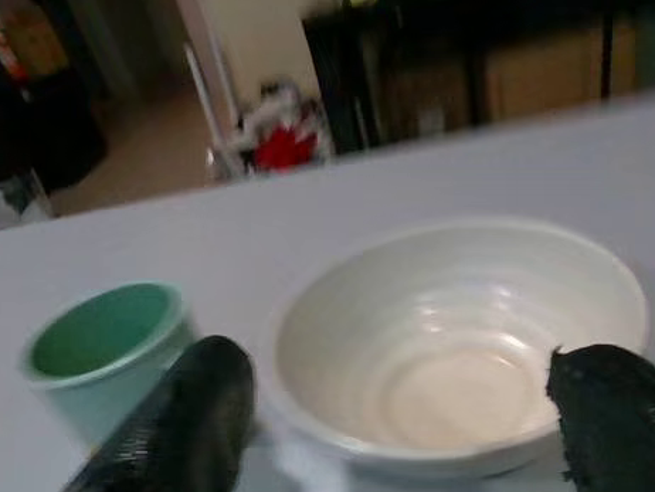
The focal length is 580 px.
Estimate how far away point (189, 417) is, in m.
0.075
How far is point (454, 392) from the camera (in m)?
0.305
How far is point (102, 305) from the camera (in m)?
0.319
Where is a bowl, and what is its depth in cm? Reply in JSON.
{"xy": [409, 358], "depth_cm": 32.5}
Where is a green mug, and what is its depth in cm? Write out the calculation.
Pixel: (97, 340)
Opposite edges: (53, 404), (170, 287)
Span in pixels = √((170 − 53)² + (404 − 287)²) = 165 px
True span ≈ 8.3 cm
Depth = focal length × true span ÷ span in pixels = 580 × 8.3 ÷ 165 = 29.2 cm
